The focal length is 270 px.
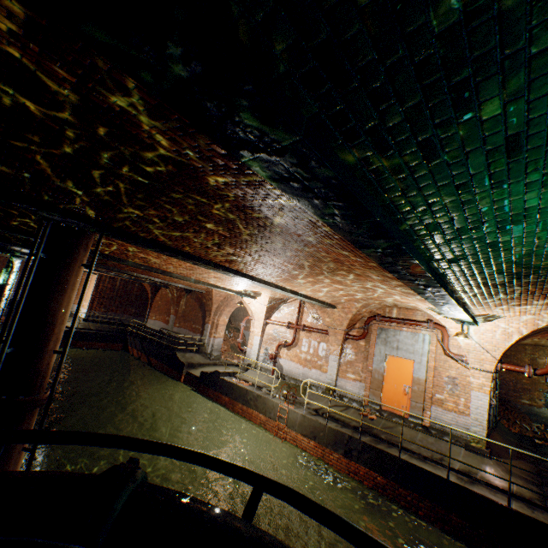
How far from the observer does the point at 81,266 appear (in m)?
6.89

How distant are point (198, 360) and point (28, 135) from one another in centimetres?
1613

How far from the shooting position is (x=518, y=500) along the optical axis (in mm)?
6941

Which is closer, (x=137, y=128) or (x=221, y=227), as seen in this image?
(x=137, y=128)

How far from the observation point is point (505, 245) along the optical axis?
132 inches

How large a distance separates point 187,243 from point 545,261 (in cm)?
620

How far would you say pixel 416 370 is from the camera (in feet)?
34.0

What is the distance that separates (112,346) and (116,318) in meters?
3.06

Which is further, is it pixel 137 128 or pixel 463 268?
pixel 463 268

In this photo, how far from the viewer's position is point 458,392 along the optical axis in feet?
31.1

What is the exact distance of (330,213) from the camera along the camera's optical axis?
2629 millimetres

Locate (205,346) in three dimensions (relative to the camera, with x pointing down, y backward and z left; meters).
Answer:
(4.99, -18.91, 4.76)

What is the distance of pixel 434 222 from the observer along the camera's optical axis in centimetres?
286

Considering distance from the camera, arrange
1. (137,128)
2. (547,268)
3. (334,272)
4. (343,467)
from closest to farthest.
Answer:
(137,128)
(547,268)
(334,272)
(343,467)

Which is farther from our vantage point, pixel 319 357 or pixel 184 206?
pixel 319 357

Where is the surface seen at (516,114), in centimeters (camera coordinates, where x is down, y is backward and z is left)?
(-96, -164, -145)

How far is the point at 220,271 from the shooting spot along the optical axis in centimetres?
757

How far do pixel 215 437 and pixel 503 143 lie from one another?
1503cm

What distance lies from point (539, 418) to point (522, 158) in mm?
20003

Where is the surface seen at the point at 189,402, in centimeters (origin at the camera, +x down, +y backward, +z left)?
(722, -1546, 476)

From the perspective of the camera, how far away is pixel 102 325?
22.5 metres

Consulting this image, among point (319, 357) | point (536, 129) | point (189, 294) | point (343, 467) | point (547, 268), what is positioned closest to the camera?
point (536, 129)

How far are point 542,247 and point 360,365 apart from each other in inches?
374
